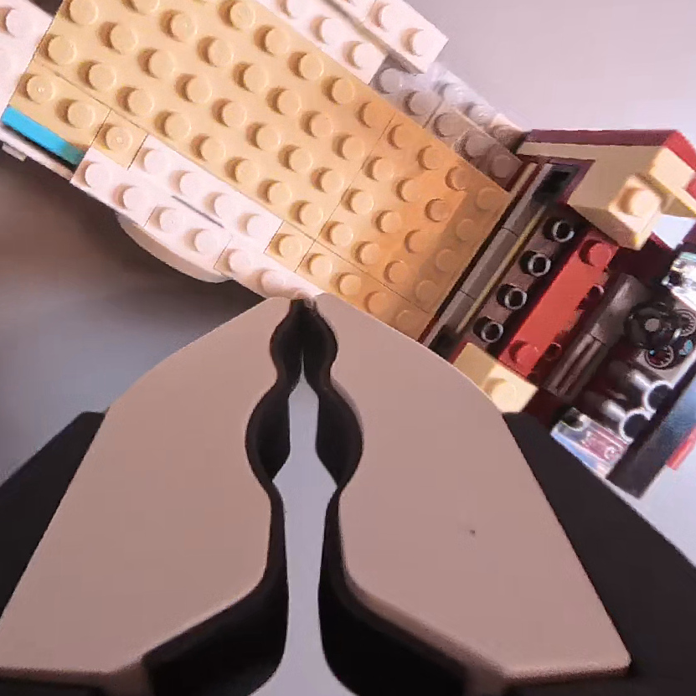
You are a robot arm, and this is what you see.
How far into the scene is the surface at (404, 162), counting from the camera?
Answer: The camera's distance to the surface at (404, 162) comes out to 146 millimeters.
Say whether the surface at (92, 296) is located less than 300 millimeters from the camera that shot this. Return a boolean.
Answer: True
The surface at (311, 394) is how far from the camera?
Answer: Looking through the camera, the surface at (311, 394) is about 179 millimeters away.
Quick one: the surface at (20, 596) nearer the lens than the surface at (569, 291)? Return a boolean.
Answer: True
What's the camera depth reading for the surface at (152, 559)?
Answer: The camera's distance to the surface at (152, 559) comes out to 73 millimeters.
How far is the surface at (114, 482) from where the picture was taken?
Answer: The depth of the surface at (114, 482) is 82 millimeters.
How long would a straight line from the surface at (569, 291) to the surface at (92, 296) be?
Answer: The surface at (569, 291) and the surface at (92, 296) are 106 millimeters apart.
